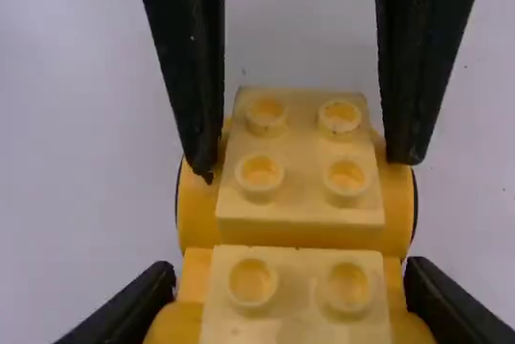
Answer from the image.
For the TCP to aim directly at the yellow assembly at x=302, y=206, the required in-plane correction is one millimetre right and thirty-one millimetres up.
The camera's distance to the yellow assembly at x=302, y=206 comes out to seventy-one millimetres.
